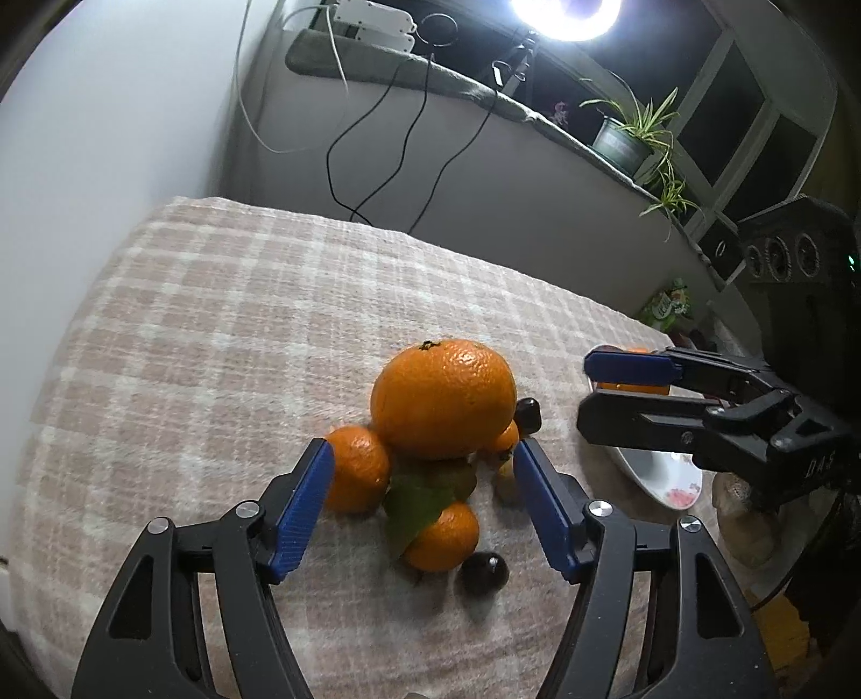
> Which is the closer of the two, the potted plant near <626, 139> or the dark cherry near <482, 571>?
the dark cherry
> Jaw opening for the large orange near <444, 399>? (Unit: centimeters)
~6.8 centimeters
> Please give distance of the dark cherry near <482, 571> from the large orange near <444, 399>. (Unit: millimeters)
~85 millimeters
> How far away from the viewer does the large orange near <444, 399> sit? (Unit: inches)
~5.4 inches
